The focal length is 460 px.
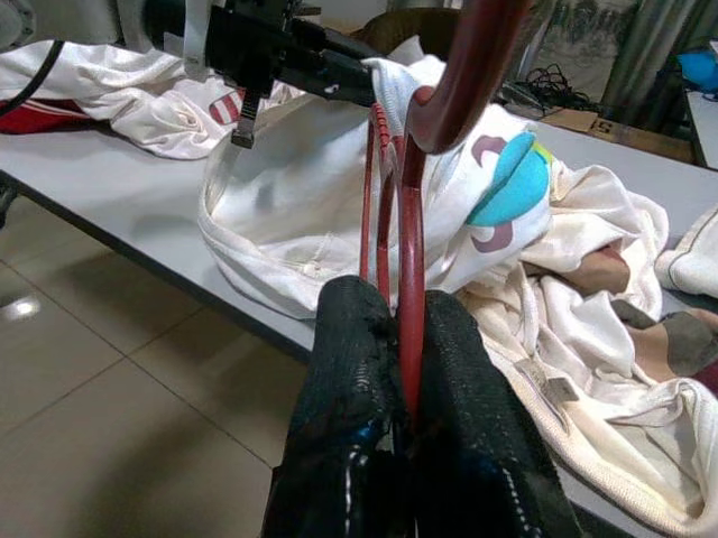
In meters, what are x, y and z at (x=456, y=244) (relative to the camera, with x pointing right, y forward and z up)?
(0.054, 0.250, 0.013)

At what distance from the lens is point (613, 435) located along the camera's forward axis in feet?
0.782

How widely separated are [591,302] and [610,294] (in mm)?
32

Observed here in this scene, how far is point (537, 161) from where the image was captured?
9.84 inches

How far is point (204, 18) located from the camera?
0.229 meters

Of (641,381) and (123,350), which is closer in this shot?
(641,381)

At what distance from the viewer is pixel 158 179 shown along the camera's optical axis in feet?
1.443

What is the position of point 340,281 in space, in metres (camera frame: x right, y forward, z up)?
(-0.003, 0.085, -0.003)

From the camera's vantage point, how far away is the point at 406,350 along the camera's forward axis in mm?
69

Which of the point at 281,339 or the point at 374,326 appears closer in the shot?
the point at 374,326

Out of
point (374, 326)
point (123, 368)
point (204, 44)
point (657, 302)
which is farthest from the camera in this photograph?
point (123, 368)

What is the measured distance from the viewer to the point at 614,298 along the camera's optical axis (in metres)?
0.321

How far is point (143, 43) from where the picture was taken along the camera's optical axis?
0.246 metres

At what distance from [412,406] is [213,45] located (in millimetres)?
236

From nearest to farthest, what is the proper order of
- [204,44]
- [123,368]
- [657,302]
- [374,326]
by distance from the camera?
[374,326] < [204,44] < [657,302] < [123,368]

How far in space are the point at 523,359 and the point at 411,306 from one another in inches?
8.67

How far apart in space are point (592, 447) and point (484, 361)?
218mm

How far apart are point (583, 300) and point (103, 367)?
108.6cm

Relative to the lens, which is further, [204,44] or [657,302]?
[657,302]

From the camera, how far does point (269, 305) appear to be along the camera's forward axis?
0.303m

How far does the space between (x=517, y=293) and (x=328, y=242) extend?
13.4 cm

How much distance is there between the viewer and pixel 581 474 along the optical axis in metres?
0.228

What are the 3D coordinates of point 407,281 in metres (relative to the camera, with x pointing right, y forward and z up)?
(0.008, 0.075, -0.002)
